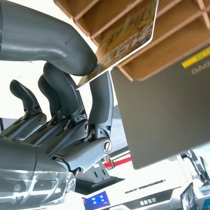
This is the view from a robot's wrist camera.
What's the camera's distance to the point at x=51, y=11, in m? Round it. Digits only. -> 0.27
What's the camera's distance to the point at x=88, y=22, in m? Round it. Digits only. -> 0.21
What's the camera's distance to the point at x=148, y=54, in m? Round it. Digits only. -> 0.25
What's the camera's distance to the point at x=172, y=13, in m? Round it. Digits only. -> 0.22
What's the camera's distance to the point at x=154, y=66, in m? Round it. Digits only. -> 0.25
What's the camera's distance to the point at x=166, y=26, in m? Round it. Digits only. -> 0.22
